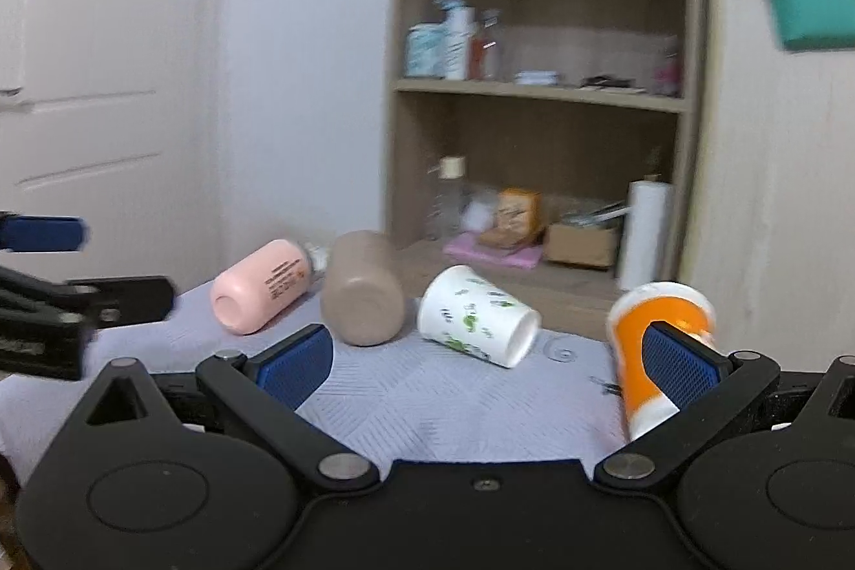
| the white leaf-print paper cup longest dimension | 98 millimeters |
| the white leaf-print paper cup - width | 60 millimeters |
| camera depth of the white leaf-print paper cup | 377 millimeters |
